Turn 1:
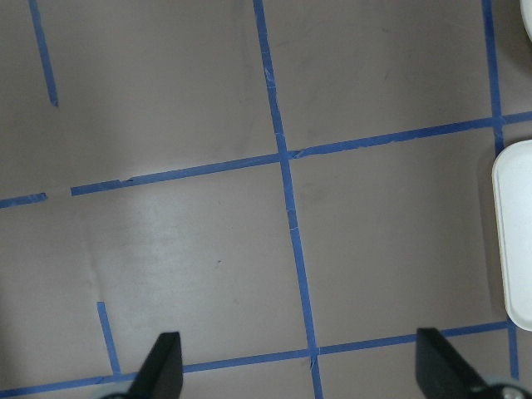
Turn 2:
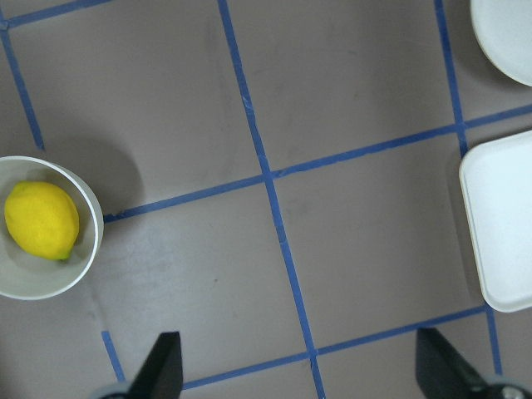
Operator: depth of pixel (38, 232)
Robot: ~41.9 cm
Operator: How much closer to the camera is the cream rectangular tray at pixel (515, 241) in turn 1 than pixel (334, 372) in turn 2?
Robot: 7.7 cm
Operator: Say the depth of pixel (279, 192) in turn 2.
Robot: ~46.8 cm
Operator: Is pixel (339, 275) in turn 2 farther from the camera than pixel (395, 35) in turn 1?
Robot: yep
